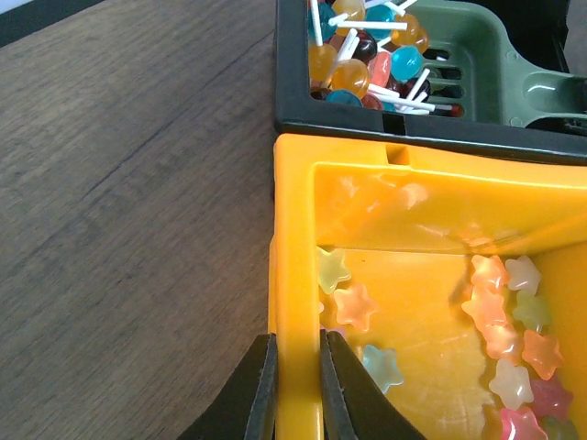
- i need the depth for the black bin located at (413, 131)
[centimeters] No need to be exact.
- 11 centimeters
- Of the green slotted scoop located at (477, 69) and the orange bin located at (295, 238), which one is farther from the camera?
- The green slotted scoop
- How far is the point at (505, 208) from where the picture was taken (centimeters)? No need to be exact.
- 13 centimeters
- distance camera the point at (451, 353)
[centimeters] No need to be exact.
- 16 centimeters
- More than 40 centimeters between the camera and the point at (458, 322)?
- No
